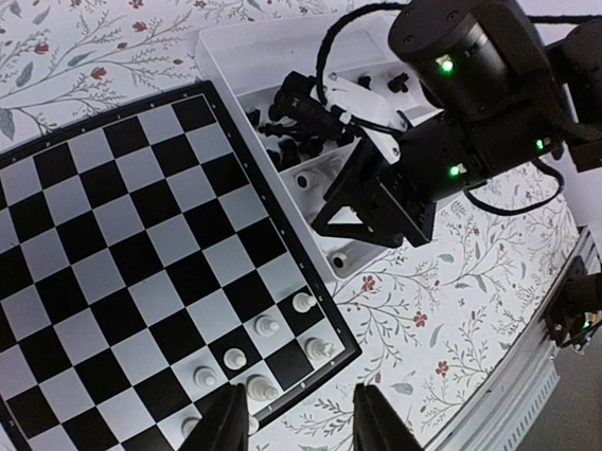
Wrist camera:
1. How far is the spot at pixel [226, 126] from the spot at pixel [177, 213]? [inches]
Roughly 3.6 inches in a straight line.
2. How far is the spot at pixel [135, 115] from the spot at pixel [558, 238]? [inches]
Roughly 25.6 inches in a straight line.
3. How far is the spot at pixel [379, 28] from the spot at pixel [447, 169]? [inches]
Roughly 13.9 inches in a straight line.
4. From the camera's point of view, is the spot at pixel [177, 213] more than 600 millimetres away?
No.
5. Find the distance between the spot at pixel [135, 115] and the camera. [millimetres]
The spot at pixel [135, 115] sits about 270 millimetres away.
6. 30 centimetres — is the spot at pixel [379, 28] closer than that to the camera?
No.
